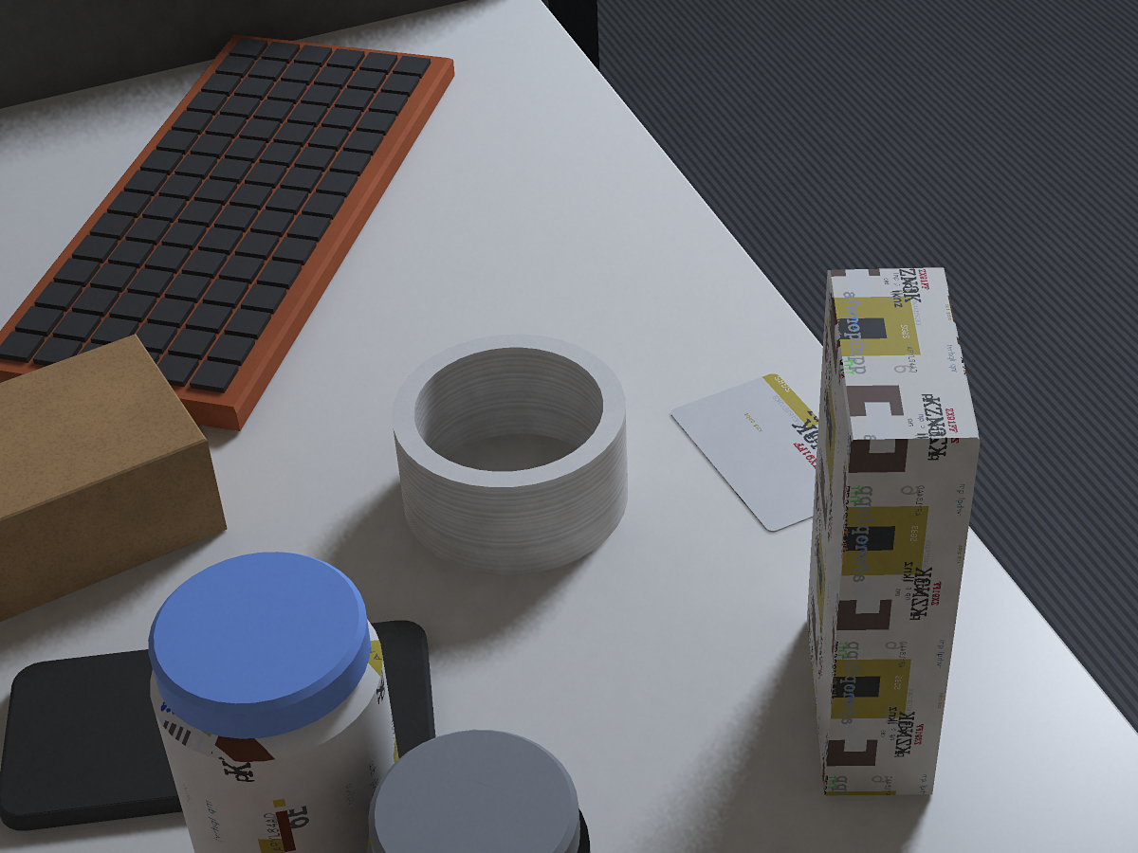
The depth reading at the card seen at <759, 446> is 80.9 cm.
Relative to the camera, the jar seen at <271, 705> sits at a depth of 53.6 cm.
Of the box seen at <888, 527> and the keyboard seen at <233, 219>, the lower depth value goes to the box.
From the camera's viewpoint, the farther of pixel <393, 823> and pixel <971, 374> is pixel <971, 374>.
